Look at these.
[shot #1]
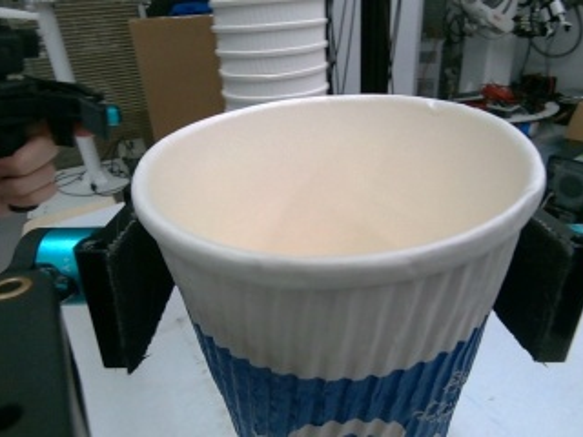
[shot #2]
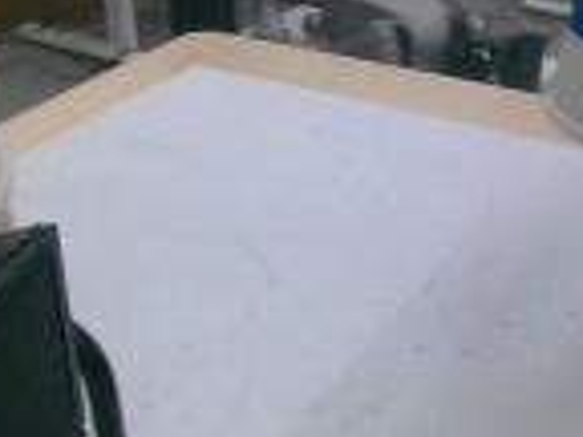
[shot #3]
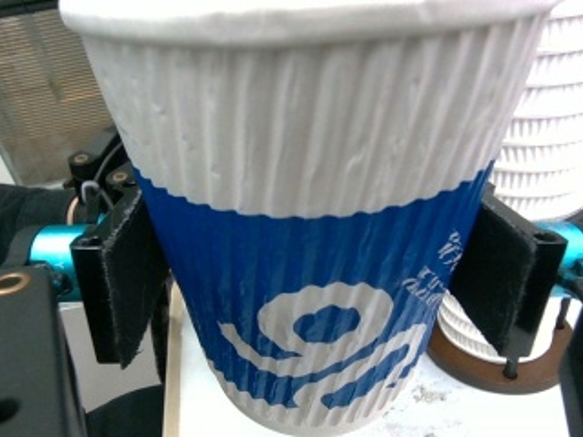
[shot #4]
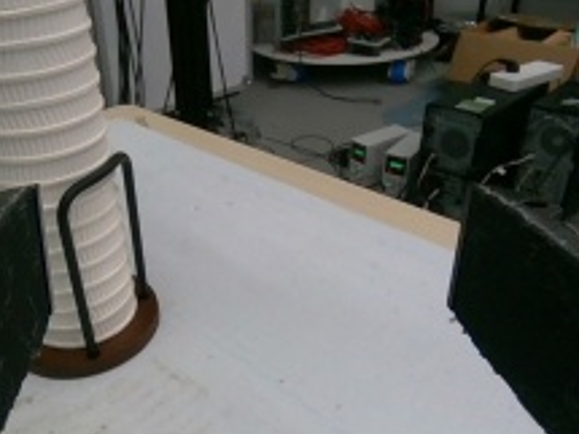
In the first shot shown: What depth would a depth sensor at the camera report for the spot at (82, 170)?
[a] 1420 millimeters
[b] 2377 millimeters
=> b
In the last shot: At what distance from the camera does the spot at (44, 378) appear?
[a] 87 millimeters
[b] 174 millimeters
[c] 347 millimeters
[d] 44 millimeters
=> c
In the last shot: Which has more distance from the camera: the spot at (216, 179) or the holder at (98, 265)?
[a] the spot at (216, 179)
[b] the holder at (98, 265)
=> a
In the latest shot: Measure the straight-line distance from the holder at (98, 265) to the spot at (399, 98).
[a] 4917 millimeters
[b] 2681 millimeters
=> b
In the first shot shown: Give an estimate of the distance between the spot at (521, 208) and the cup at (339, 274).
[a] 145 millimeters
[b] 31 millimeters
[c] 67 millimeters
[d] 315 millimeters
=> b
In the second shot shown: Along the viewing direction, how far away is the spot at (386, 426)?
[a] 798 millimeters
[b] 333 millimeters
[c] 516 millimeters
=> b
